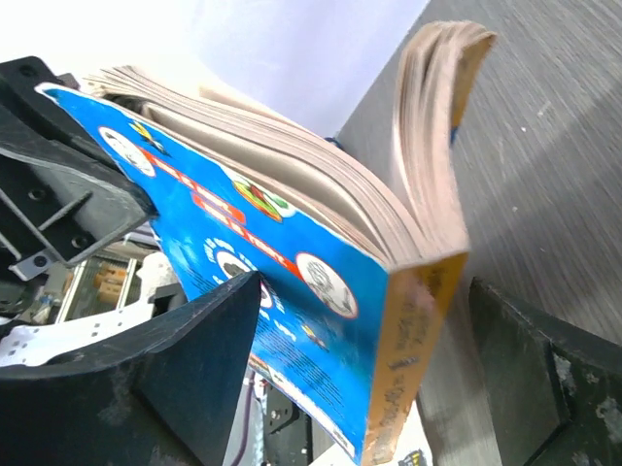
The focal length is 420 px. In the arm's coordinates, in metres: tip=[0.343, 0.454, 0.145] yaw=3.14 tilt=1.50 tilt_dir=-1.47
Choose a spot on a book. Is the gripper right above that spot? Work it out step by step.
Book: pixel (272, 204)
Spot straight below the gripper: (362, 281)
Gap right in the picture ≈ 0.025 m (as if seen from straight overhead; perspective puts the point's pixel left of the landing spot)
Gap up in the picture ≈ -0.002 m
Picture right, in the arm's axes = (cos(yaw), sin(yaw)) = (cos(3.14), sin(3.14)) = (-1.000, 0.002)
Picture up, in the arm's axes = (-sin(yaw), cos(yaw)) = (-0.002, -1.000)
Move = gap right * picture right + gap up * picture up = 0.025 * (-1.000, 0.002) + (-0.002) * (-0.002, -1.000) = (-0.025, 0.002) m
New position = tip + move = (0.343, 0.454) + (-0.025, 0.002) = (0.318, 0.456) m
Distance to move = sqrt((-0.025)^2 + 0.002^2) = 0.025 m
Lined up (within 0.02 m)? 0.025 >= 0.02, so no
